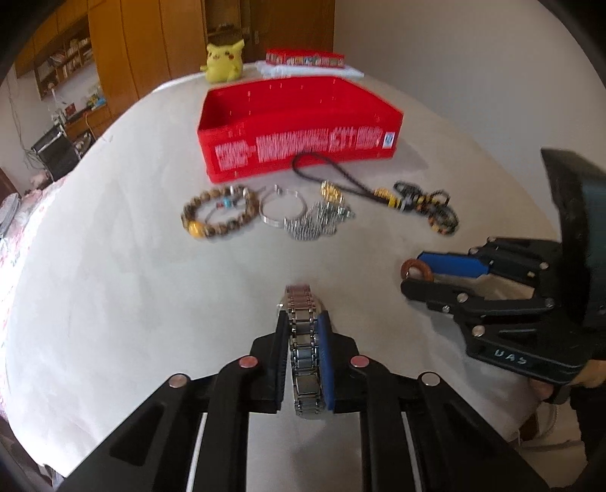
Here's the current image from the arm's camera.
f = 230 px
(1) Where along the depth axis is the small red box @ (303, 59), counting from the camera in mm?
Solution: Around 580 millimeters.
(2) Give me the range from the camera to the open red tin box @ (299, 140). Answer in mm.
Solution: Around 230 millimeters.
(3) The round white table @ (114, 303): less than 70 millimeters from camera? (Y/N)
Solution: N.
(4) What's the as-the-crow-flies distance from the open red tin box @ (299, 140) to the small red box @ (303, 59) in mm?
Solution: Around 653 millimeters.
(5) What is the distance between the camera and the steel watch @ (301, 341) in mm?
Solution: Around 119 millimeters.
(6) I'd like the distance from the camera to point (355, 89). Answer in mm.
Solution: Around 314 millimeters.
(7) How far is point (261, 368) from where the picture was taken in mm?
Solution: Around 76 millimeters.
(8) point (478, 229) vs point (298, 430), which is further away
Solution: Point (478, 229).
